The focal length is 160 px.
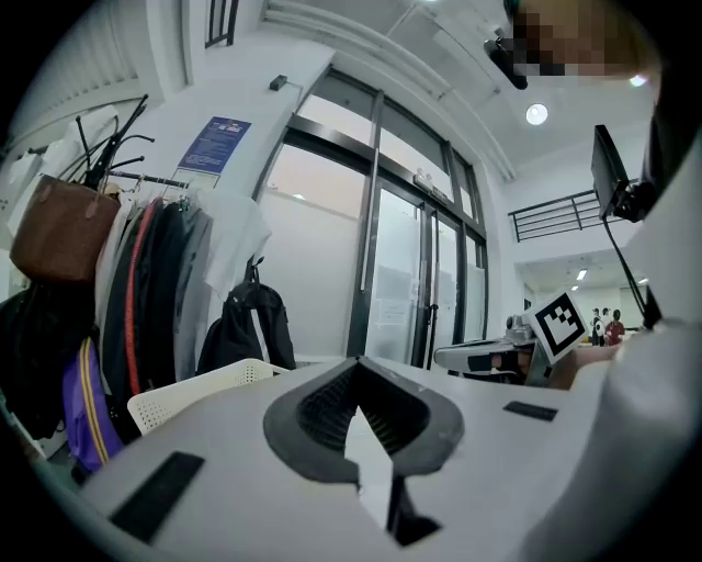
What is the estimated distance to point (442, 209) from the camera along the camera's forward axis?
6.615 ft

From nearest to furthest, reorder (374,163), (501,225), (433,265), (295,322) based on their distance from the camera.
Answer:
(295,322)
(374,163)
(433,265)
(501,225)

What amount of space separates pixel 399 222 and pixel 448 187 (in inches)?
62.26

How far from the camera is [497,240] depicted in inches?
96.33

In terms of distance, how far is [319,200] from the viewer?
4.332 feet

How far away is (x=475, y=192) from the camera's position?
285.9 cm

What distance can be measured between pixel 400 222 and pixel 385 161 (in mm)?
689

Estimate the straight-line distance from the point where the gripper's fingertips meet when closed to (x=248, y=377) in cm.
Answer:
48.6

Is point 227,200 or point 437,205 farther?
point 437,205

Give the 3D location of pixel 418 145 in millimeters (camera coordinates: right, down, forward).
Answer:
(1058, -2106, 2149)

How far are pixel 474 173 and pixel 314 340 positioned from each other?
4.455m

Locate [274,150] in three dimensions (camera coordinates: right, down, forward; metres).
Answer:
(-0.621, -1.011, 1.074)

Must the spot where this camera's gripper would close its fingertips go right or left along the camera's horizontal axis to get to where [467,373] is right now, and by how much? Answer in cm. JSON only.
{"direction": "right", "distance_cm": 13.7}

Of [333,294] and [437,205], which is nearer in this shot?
[333,294]

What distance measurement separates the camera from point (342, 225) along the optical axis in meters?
1.385

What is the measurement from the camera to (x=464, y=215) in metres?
2.246

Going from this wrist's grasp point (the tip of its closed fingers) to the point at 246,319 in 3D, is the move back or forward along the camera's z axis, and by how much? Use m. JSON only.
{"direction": "forward", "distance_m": 0.425}

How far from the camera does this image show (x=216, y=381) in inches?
11.71

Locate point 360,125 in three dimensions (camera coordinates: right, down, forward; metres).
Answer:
(0.098, -1.843, 1.610)

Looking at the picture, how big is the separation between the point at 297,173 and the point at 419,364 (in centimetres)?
220.4

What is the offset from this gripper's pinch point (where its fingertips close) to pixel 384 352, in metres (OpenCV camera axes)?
(0.289, 0.649, 1.331)

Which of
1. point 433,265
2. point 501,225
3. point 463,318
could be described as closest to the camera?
point 433,265

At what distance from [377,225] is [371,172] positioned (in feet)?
1.819

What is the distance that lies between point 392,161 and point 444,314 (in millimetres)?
1906

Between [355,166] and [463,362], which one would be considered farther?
[355,166]

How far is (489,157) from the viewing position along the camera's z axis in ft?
8.927

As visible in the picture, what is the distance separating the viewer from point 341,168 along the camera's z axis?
1.459 meters
